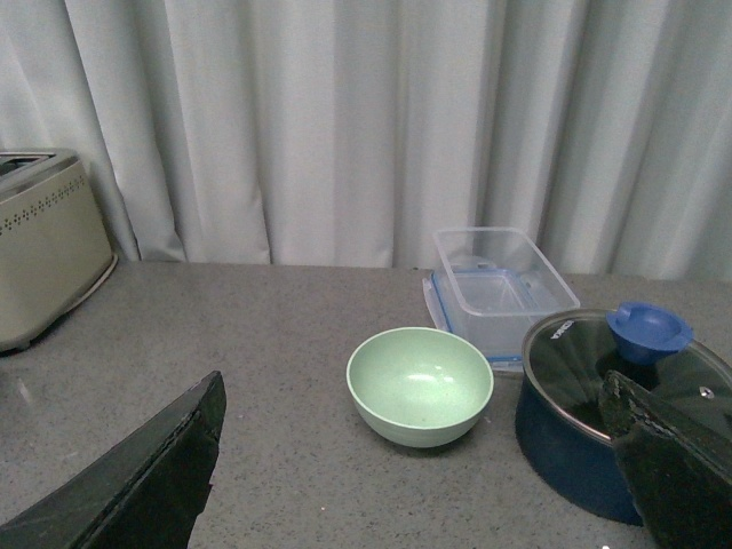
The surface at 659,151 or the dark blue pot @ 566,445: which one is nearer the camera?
Pretty sure it's the dark blue pot @ 566,445.
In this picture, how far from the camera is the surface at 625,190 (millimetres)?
Somewhere near 639 mm.
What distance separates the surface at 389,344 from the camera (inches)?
I'd estimate 18.5 in.
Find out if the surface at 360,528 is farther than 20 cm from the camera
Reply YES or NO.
YES
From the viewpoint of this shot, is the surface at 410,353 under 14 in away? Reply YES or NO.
NO
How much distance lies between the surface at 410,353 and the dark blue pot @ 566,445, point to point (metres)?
0.176 m or so.
